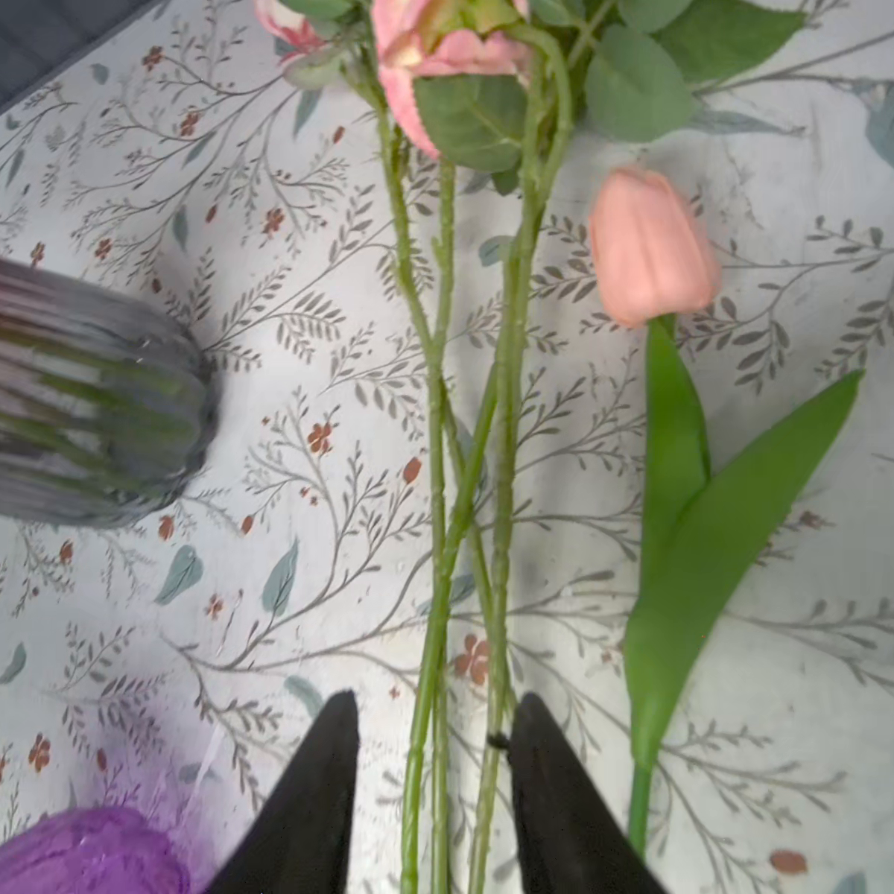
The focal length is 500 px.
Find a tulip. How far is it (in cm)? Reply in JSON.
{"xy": [657, 268], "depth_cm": 14.3}
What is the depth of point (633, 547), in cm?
16.1
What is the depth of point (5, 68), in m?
0.427
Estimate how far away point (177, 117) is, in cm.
30.6
